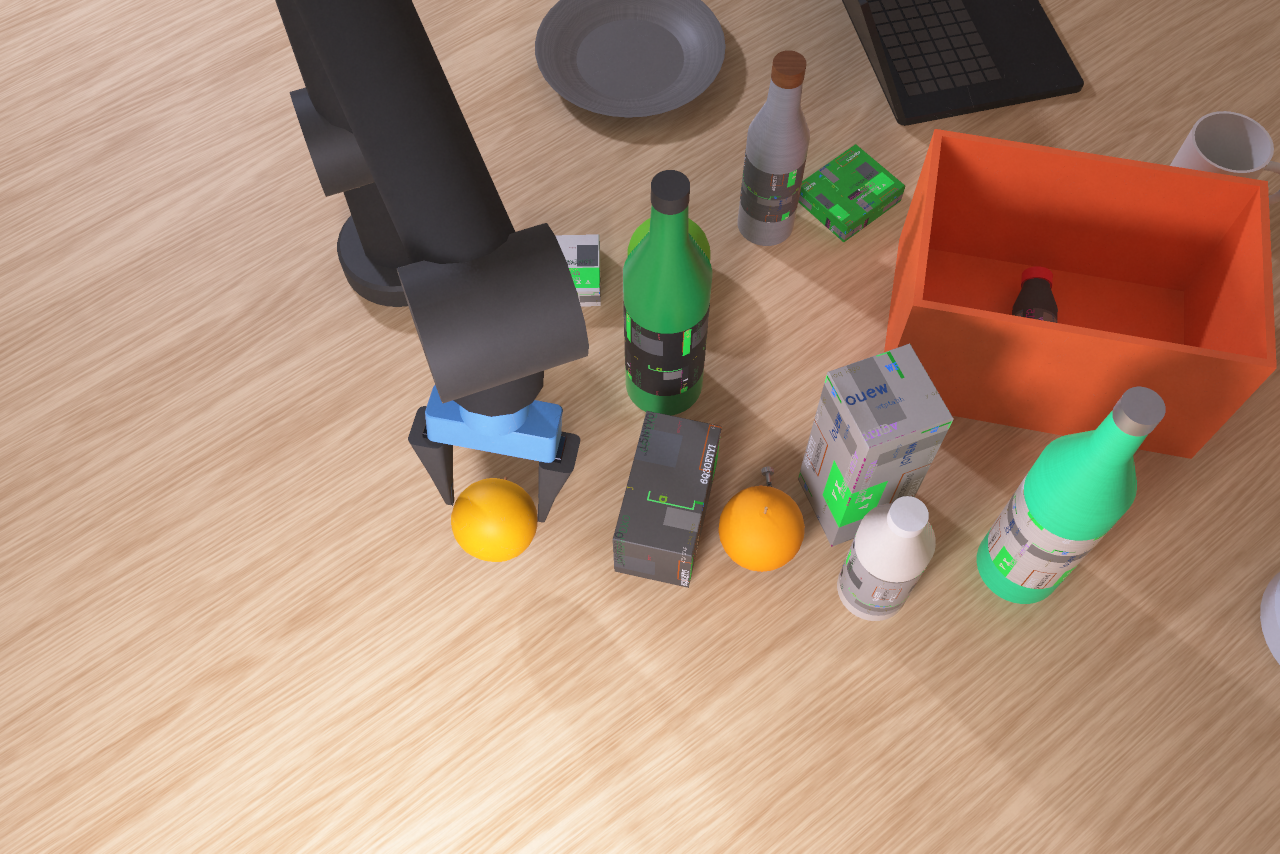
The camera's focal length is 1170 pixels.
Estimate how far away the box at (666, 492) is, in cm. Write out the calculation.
True size: about 14.7 cm
Edges: (647, 578), (683, 418)
Size in pixels = sqrt((683 - 647)^2 + (578 - 418)^2) = 164 px
Depth = focal length * true size / size in pixels = 1170 * 14.7 / 164 = 104.9 cm
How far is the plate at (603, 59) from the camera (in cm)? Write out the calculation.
True size: about 21.2 cm
Edges: (536, 59), (723, 59)
Size in pixels = 723 - 536 = 187 px
Depth = focal length * true size / size in pixels = 1170 * 21.2 / 187 = 132.6 cm
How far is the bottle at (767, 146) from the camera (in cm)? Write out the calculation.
True size: about 5.8 cm
Edges: (746, 143), (806, 153)
Size in pixels = sqrt((806 - 746)^2 + (153 - 143)^2) = 61 px
Depth = focal length * true size / size in pixels = 1170 * 5.8 / 61 = 111.2 cm
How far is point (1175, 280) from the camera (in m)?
1.193
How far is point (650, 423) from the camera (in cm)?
105.0
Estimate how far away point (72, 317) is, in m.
1.196
